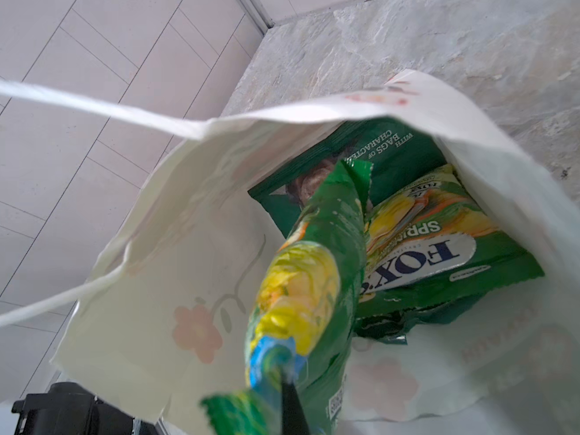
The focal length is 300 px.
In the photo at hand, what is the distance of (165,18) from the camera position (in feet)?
2.035

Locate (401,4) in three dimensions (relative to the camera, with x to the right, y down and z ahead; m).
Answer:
(0.171, -0.307, 0.479)

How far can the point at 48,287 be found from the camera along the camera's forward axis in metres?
0.583

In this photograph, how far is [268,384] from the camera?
0.085 m

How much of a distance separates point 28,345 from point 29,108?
444mm

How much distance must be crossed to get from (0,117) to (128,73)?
0.753ft

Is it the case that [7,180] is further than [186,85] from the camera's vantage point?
No

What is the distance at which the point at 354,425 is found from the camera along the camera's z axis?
0.270 metres

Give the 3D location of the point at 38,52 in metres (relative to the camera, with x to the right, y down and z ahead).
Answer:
(-0.440, -0.269, 0.500)

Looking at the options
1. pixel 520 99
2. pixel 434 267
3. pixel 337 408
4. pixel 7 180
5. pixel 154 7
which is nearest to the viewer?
pixel 337 408

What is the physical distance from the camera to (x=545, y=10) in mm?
343

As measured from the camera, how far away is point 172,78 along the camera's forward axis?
658mm

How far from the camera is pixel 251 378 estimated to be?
3.42 inches

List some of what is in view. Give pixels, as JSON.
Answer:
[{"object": "dark green crisp bag", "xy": [392, 151]}, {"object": "paper bag", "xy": [185, 239]}, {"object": "packet", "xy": [300, 299]}]

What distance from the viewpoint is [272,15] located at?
731 mm

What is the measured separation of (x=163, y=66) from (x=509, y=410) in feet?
2.447

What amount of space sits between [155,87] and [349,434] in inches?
26.67

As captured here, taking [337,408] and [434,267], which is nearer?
[337,408]
